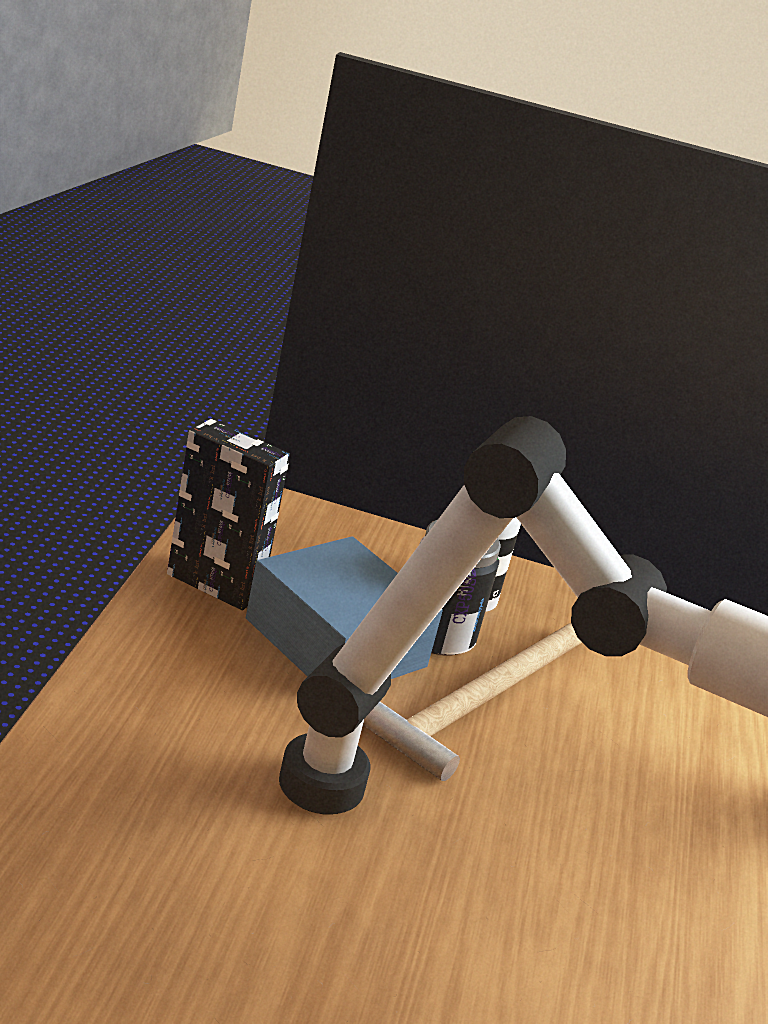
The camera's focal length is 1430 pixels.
the hammer located at (461, 704) further from lens than the spot at pixel (176, 473)
Return a boolean. false
the spot at pixel (679, 602) further from lens than the box located at (324, 602)
Return a boolean. false
the spot at pixel (171, 475) further from lens than the spot at pixel (455, 760)
Return a boolean. true
